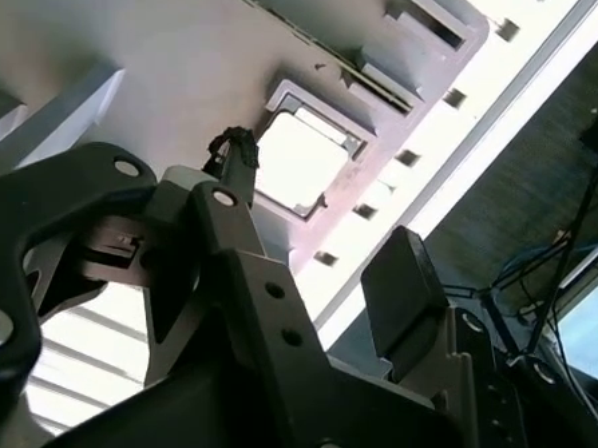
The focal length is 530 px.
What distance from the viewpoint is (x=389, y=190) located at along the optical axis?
0.309 metres

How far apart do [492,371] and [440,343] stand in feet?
0.054

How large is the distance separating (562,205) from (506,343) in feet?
1.304

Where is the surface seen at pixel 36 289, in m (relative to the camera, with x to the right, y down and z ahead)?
(-0.045, 0.011, 0.090)

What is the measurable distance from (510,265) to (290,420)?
1.401 m

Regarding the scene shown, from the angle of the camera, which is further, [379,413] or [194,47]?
[194,47]

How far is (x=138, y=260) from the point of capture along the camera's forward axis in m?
0.105

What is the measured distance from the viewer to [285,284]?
0.093m

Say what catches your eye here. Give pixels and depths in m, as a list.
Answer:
- cpu [296, 163]: 0.274 m

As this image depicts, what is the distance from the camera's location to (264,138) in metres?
0.267

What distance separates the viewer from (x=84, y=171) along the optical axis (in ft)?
0.332

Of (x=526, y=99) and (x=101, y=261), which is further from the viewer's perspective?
(x=526, y=99)

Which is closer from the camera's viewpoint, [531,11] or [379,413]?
[379,413]

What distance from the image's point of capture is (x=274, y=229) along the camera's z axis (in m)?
0.311

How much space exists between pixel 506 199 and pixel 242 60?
3.702 feet

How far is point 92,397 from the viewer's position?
38.7cm

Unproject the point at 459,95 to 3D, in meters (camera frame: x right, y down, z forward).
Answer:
(0.084, -0.067, 0.282)

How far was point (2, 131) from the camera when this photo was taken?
0.259m
